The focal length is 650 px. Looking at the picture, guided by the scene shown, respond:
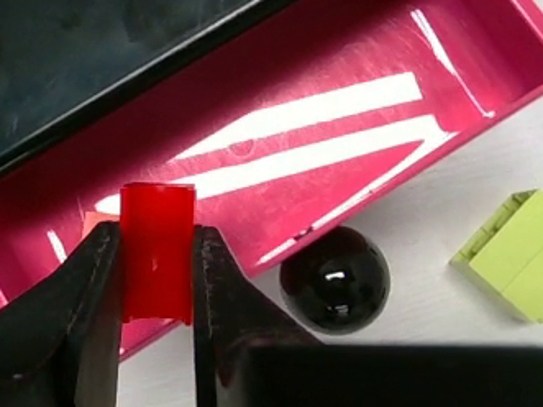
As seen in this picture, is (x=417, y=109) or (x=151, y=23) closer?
(x=151, y=23)

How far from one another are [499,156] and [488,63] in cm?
15.0

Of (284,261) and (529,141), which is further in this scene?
(529,141)

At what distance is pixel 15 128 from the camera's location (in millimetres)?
159

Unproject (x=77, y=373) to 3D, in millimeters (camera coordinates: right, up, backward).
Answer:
(-27, -24, -90)

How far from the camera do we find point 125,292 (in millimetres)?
140

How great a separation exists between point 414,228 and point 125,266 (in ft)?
0.743

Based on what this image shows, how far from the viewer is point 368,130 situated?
0.677 ft

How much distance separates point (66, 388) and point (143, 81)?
0.311 ft

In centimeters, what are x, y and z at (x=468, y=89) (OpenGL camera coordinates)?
(6.0, 3.5, -20.6)

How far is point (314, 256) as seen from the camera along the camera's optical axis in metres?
0.178

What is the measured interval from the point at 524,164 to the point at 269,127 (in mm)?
186

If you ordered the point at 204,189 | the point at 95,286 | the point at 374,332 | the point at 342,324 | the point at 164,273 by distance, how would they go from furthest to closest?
the point at 374,332
the point at 204,189
the point at 342,324
the point at 164,273
the point at 95,286

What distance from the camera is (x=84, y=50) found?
0.160 meters

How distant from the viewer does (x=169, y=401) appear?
33.5cm

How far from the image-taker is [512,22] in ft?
0.607

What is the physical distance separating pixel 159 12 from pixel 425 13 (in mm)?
91

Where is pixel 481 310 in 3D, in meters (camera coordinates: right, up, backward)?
(0.102, -0.053, -0.338)

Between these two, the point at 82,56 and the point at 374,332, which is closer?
the point at 82,56

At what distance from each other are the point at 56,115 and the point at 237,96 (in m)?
0.065

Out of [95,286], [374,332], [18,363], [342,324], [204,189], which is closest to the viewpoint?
[18,363]

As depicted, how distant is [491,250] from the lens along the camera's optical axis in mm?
309

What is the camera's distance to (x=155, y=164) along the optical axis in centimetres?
20.6
